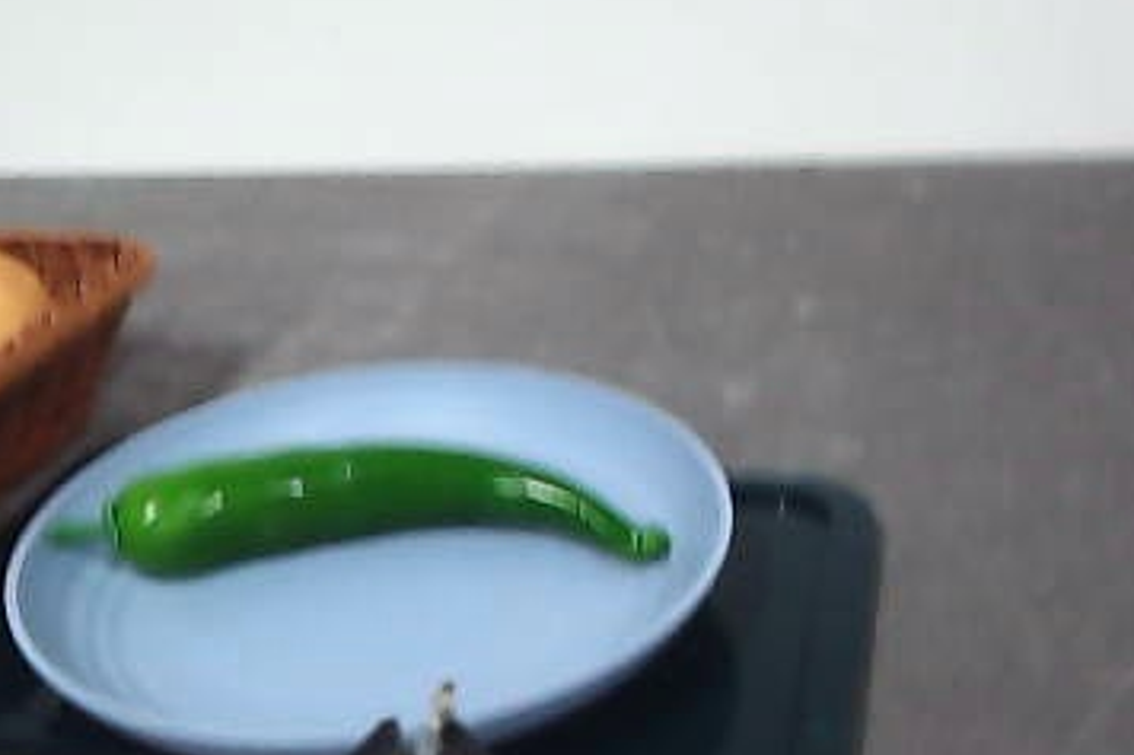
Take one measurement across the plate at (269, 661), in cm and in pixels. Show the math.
Physical size ≈ 19.2 cm
Edges: (8, 623), (727, 503)
Size in pixels = sqrt((727 - 8)^2 + (623 - 503)^2) = 729 px
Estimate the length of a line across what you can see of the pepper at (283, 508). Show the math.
Physical size ≈ 14.5 cm
Edges: (102, 514), (602, 500)
Size in pixels = sqrt((602 - 102)^2 + (514 - 500)^2) = 500 px
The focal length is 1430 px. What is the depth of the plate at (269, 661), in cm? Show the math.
Depth = focal length * physical size / size in pixels = 1430 * 19.2 / 729 = 37.7 cm
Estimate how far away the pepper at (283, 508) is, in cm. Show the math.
Depth = focal length * physical size / size in pixels = 1430 * 14.5 / 500 = 41.5 cm
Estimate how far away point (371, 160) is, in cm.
81.0
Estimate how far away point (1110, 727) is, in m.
0.34
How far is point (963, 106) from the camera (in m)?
0.70
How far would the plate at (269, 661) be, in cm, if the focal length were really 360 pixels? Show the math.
Depth = focal length * physical size / size in pixels = 360 * 19.2 / 729 = 9.5 cm
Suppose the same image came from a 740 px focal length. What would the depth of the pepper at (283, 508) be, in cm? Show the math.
Depth = focal length * physical size / size in pixels = 740 * 14.5 / 500 = 21.5 cm
